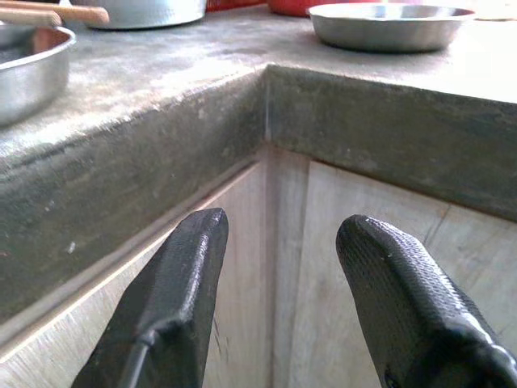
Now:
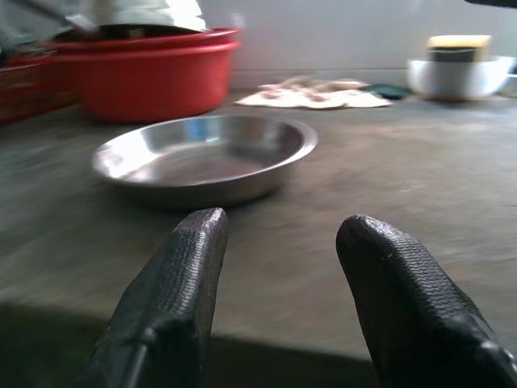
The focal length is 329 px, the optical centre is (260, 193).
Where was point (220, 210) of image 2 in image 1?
on the gripper
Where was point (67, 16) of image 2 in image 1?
out of view
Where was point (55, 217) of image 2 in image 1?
[277, 47]
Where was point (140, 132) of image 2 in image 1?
[332, 5]
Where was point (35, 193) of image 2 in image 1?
[257, 38]
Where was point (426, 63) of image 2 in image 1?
out of view
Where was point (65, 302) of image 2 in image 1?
[305, 70]
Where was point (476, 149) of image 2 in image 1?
out of view
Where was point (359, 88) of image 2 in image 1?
out of view
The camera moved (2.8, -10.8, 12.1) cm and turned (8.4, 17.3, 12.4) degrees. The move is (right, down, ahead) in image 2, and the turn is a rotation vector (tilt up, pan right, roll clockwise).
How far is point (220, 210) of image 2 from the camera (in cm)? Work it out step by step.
Same point in image 1: it moves with the camera, so can't triangulate
Depth ≈ 10.4 cm
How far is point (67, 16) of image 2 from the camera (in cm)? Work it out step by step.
Same point in image 1: out of view, so can't triangulate
Depth ≈ 32.4 cm
